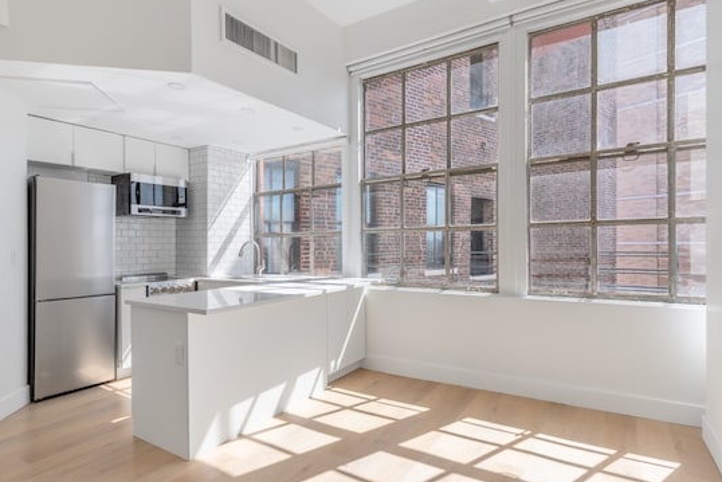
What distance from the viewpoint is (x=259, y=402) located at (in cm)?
289

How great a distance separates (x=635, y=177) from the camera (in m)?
3.05

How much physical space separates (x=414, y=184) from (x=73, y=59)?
278 centimetres

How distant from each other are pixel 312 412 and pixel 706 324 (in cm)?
268

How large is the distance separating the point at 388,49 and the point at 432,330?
2701 mm

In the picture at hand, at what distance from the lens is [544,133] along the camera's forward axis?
3425 mm

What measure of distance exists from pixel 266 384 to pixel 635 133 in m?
3.22

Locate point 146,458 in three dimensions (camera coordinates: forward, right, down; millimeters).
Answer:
(2464, -1247, 1268)

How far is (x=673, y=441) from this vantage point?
8.44 feet

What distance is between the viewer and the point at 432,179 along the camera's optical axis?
3.99 metres

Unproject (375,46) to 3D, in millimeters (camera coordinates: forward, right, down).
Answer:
(4163, 141, -1911)

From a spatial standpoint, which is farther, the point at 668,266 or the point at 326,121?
the point at 326,121

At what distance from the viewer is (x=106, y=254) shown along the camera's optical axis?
3899 millimetres

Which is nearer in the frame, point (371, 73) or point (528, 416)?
point (528, 416)

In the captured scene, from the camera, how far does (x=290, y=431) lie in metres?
2.80

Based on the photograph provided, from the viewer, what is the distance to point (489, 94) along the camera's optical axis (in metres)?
3.68

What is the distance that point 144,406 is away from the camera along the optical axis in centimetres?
267

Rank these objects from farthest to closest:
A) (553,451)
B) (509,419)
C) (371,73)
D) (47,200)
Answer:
(371,73), (47,200), (509,419), (553,451)

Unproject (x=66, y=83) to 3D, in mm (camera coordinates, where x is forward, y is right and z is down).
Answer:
(2986, -2050, -1094)

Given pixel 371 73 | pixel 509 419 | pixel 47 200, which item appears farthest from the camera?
pixel 371 73

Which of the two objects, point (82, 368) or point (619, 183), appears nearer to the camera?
point (619, 183)

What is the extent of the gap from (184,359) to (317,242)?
2.47 metres

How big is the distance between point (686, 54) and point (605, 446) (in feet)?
8.76
